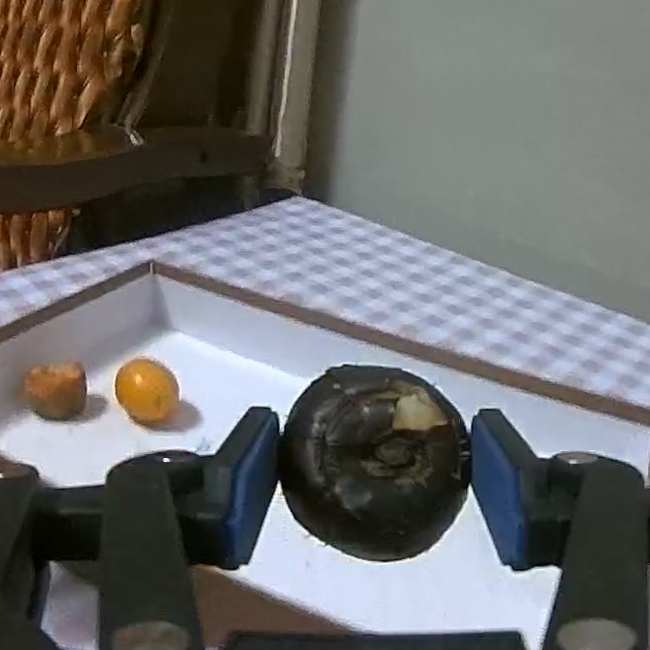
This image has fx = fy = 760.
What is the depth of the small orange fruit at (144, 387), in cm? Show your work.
Real span ≈ 3.9 cm
Edge pixels: (126, 363), (171, 422)
Apparent span = √((171 - 126)² + (422 - 363)²) = 74 px
Distance = focal length × real span / apparent span = 760 × 3.9 / 74 = 40.1 cm
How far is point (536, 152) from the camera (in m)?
0.695
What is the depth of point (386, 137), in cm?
80.6
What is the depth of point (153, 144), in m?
0.688
